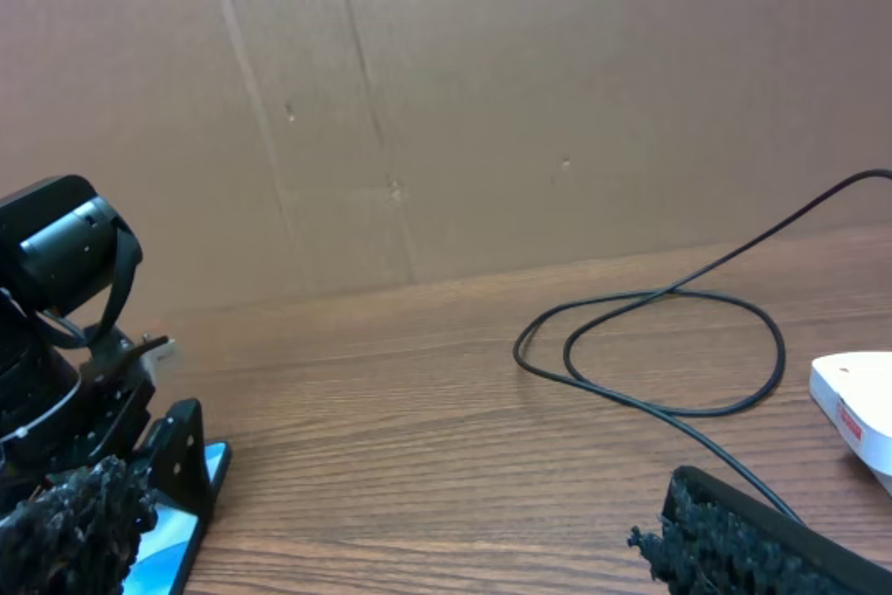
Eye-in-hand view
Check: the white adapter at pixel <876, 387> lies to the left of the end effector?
no

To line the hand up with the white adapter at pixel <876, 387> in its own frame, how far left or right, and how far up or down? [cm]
right: 25.5cm; down: 9.5cm

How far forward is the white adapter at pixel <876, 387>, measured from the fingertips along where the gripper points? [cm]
~17.2cm

